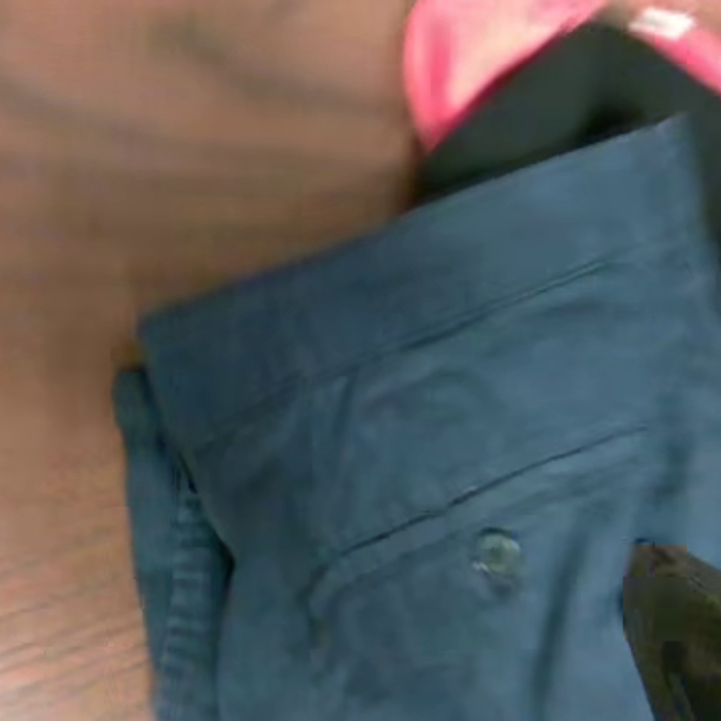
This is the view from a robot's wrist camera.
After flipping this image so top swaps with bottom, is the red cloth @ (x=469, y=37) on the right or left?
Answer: right
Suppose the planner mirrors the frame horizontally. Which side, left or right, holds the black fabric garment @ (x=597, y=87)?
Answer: left
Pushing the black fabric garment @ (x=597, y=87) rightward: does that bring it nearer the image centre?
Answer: no
